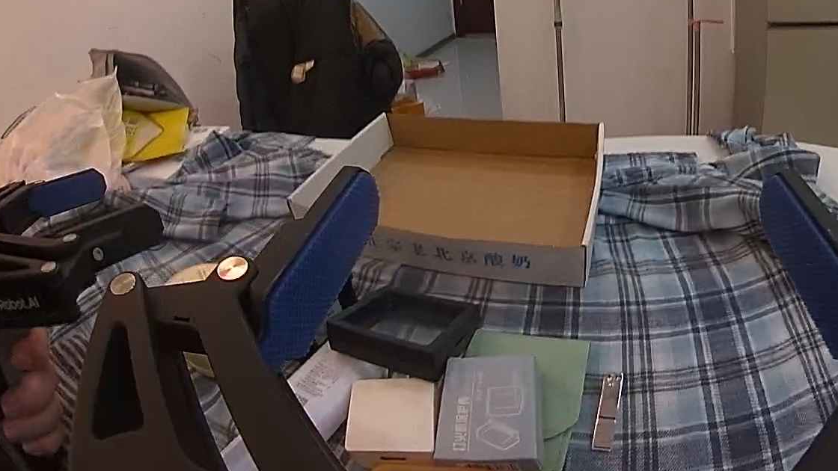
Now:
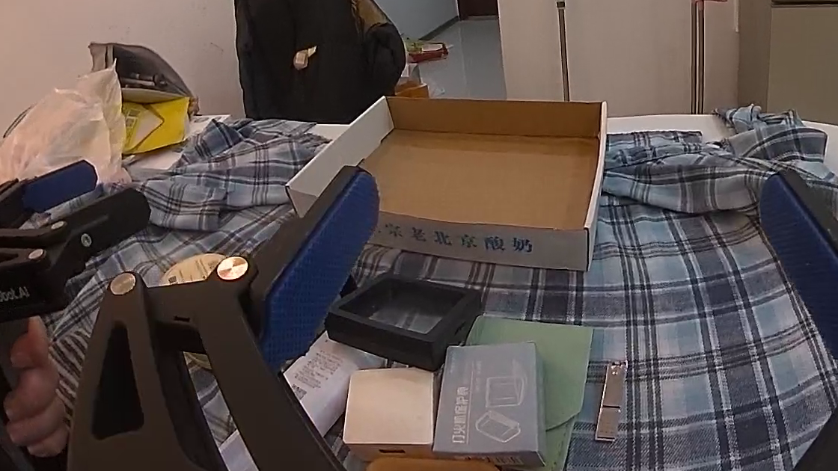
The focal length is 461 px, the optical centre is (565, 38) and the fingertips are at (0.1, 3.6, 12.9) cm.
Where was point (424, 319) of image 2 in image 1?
[424, 332]
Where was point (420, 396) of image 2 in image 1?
[421, 405]
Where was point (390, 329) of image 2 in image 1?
[391, 340]
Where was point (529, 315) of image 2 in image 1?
[527, 329]
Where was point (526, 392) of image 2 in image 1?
[525, 403]
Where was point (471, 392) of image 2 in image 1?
[471, 401]
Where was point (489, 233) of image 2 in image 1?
[489, 249]
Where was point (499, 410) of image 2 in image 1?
[499, 419]
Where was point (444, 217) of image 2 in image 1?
[444, 232]
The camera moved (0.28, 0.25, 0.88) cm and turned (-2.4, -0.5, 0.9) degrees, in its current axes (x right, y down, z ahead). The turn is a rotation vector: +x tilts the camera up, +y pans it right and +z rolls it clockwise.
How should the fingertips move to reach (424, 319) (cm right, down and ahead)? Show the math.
Match in image 1: (424, 332)
Lens distortion: too large to triangulate
Estimated depth ≈ 23.5 cm
Right of the camera ≈ -8.7 cm
Down from the camera ≈ 17.3 cm
Offset = (right, down, depth) - fingertips = (-8.7, 17.3, 23.5) - (0.1, 3.6, 12.9) = (-8.8, 13.7, 10.6) cm
Between the fingers? no
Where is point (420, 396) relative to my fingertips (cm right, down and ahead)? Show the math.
Match in image 1: (421, 405)
Lens distortion: too large to triangulate
Estimated depth ≈ 16.0 cm
Right of the camera ≈ -6.8 cm
Down from the camera ≈ 16.9 cm
Offset = (right, down, depth) - fingertips = (-6.8, 16.9, 16.0) - (0.1, 3.6, 12.9) = (-6.9, 13.3, 3.1) cm
Between the fingers? no
